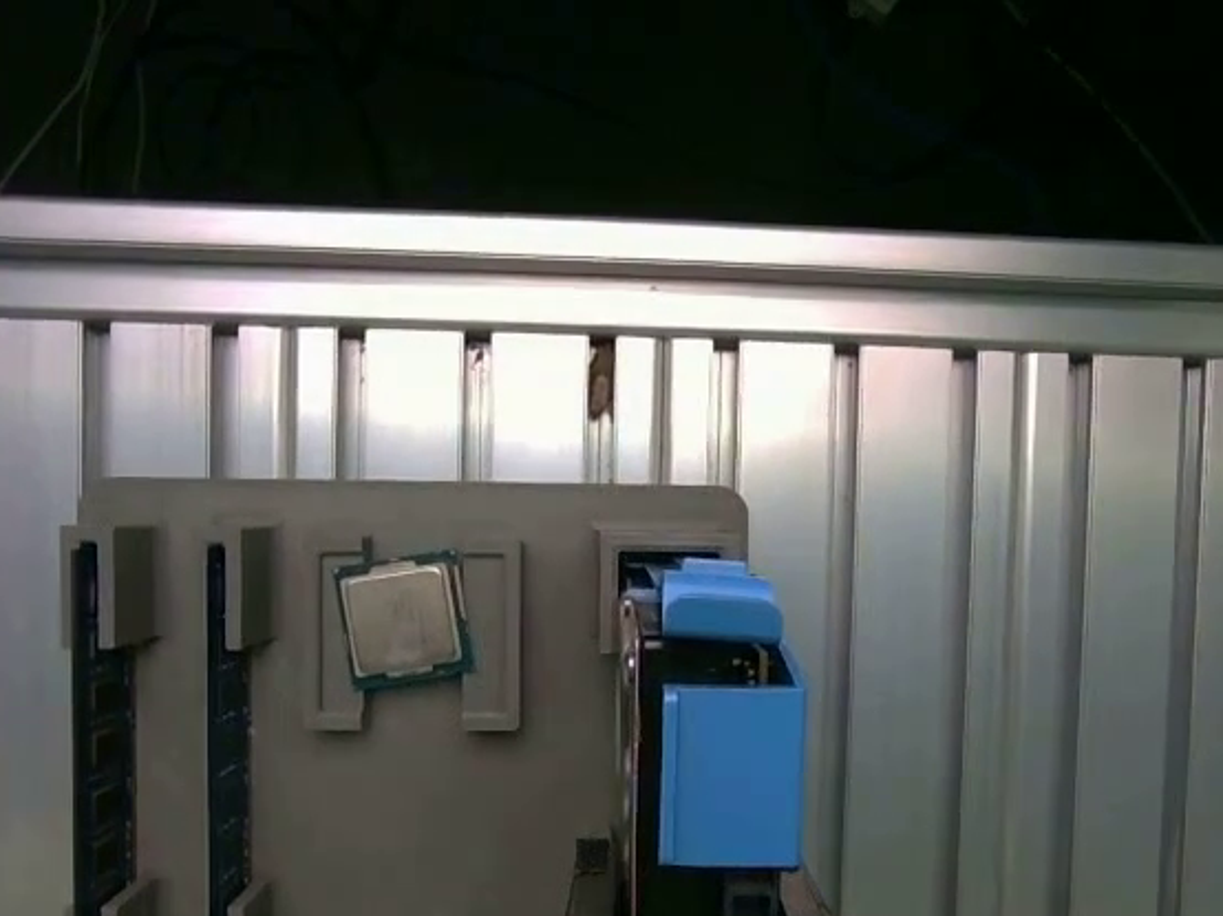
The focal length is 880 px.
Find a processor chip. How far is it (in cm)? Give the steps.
Pixel: (402, 605)
Edge pixels: (395, 558), (415, 680)
Size in the image = √((415 - 395)² + (680 - 558)²) = 124 px
Physical size ≈ 3.7 cm
Depth = focal length × physical size / size in the image = 880 × 3.7 / 124 = 26.3 cm
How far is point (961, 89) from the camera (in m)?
1.09
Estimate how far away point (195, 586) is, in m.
0.27
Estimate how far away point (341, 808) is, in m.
0.27
